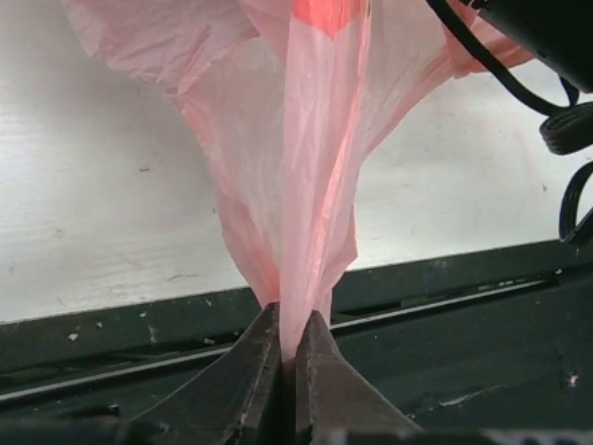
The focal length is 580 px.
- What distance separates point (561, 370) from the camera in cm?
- 42.8cm
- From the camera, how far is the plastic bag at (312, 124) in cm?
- 11.5cm
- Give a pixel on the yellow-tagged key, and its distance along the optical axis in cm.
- Not in frame
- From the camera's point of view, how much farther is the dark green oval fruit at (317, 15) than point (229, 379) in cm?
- Not found
